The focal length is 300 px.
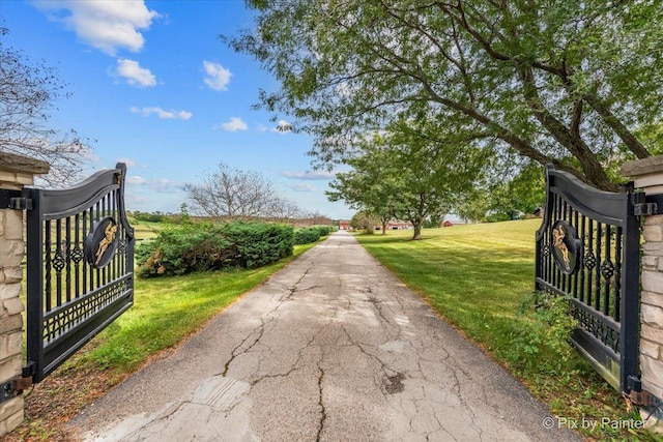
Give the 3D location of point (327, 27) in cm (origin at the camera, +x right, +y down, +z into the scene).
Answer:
(-7, -390, 602)

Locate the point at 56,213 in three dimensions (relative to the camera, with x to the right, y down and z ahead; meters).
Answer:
(-2.52, -0.07, 2.73)

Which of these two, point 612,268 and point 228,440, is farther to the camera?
point 612,268

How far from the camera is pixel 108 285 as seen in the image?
3939mm

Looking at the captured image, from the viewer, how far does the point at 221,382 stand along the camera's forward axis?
2.94 metres

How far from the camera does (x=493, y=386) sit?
2895 millimetres

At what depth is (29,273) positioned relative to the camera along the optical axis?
2482 mm

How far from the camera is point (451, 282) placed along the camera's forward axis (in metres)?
7.72

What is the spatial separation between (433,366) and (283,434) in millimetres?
1828

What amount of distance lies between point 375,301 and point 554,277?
3.02m

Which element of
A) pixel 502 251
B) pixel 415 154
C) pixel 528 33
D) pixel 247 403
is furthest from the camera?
pixel 502 251

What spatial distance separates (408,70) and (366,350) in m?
6.52

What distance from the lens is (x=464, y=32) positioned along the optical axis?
6.98 metres

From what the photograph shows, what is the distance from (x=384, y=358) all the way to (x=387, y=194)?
19136 millimetres

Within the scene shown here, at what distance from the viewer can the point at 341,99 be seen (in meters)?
8.00

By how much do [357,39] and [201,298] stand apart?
636cm

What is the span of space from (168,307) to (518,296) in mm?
6995

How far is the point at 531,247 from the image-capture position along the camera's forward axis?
1606 cm

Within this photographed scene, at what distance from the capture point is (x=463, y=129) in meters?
7.88

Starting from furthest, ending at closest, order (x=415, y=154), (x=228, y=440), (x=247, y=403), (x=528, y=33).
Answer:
1. (x=415, y=154)
2. (x=528, y=33)
3. (x=247, y=403)
4. (x=228, y=440)

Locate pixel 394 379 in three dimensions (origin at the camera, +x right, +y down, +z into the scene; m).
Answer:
(0.63, 1.60, 3.02)

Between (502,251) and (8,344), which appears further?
(502,251)

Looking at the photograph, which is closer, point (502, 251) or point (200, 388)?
point (200, 388)
